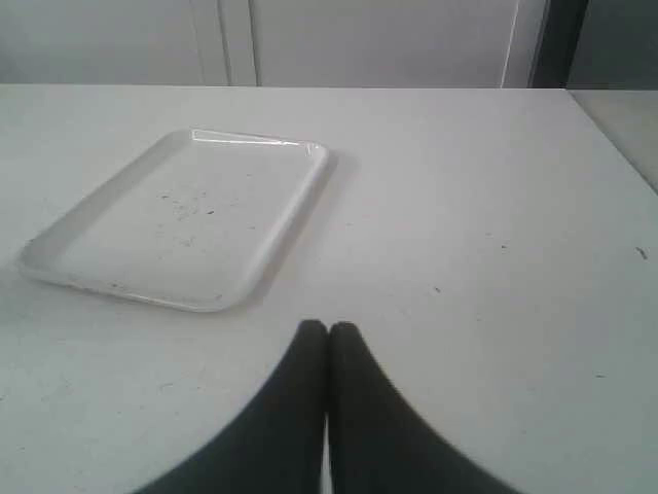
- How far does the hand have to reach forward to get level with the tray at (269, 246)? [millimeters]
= 279
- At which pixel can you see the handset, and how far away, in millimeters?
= can't see any handset
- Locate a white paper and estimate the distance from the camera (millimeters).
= white paper not found
